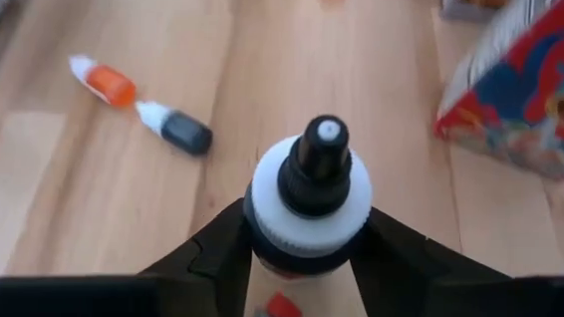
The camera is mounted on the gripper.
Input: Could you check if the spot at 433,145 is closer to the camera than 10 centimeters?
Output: No
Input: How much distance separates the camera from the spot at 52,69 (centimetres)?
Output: 20.9 centimeters
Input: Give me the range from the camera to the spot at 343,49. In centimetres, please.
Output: 21.1 centimeters
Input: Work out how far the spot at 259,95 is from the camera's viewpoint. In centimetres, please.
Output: 19.8 centimeters
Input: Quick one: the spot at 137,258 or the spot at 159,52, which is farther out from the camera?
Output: The spot at 159,52
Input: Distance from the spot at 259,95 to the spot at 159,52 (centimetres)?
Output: 7.7 centimeters
